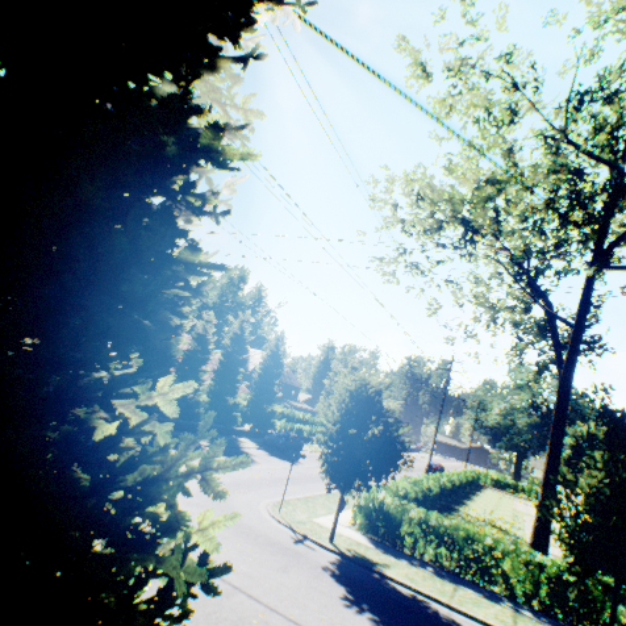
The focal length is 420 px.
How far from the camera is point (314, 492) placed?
901 inches

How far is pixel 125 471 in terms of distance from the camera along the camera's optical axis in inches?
89.4

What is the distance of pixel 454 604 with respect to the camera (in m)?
12.4

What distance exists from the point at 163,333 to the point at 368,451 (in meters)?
13.1

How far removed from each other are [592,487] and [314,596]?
865cm

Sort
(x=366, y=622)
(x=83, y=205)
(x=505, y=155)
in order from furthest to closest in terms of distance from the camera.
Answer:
(x=505, y=155)
(x=366, y=622)
(x=83, y=205)

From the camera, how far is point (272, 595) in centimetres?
976

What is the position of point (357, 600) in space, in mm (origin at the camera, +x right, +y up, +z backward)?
(1125, -7592, -10908)

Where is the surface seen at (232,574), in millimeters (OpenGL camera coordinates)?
(-2052, -6541, -10193)

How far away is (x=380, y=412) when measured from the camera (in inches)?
620

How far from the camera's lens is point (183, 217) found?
4095 mm

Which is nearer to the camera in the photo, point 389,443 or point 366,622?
point 366,622

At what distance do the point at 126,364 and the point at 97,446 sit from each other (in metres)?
41.1

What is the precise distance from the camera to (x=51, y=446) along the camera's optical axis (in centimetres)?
240

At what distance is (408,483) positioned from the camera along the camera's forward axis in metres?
23.3

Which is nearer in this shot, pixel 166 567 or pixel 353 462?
pixel 166 567

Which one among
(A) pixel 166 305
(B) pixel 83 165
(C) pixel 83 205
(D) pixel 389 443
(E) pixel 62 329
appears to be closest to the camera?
(B) pixel 83 165

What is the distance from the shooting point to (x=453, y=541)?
15.7 m

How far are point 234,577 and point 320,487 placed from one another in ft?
50.6

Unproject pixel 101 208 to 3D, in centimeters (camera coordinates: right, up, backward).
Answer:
(-108, 53, -209)

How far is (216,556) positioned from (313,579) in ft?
9.12

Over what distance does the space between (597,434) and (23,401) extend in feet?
48.2
